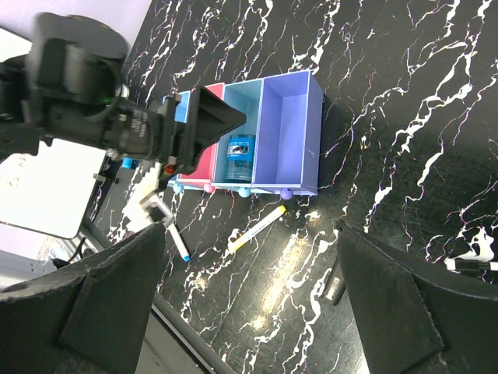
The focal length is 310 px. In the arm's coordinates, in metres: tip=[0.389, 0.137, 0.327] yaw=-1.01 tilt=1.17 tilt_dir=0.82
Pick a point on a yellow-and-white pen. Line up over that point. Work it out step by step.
Yellow-and-white pen: at (263, 224)
Going straight down, the gripper lands at: (370, 249)
Offset right in the image ≈ -0.162 m
Offset up in the image ≈ 0.046 m
Image right, in the arm's axes = (cos(yaw), sin(yaw)) = (cos(-1.01), sin(-1.01)) = (0.532, -0.847)
Image up, in the arm's axes = (-sin(yaw), cos(yaw)) = (0.847, 0.532)
Move = offset right × image right + offset up × image up = -0.162 × (0.532, -0.847) + 0.046 × (0.847, 0.532) = (-0.047, 0.162) m
Goal = tip + move = (0.389, 0.137) + (-0.047, 0.162) = (0.342, 0.299) m
Distance to move = √((-0.047)² + 0.162²) = 0.169 m
Lined up to begin with (within 0.02 m)? 0.169 ≥ 0.02, so no
